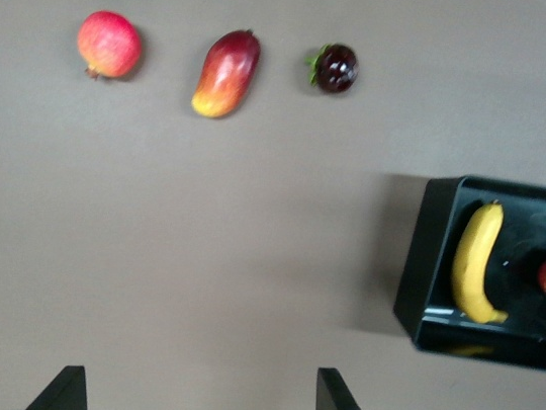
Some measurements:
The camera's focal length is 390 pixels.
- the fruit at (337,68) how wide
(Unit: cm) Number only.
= 5.8
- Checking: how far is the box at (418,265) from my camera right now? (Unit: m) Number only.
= 0.561
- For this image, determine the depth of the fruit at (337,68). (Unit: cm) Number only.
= 50.3
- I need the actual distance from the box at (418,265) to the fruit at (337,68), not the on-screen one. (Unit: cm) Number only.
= 29.6
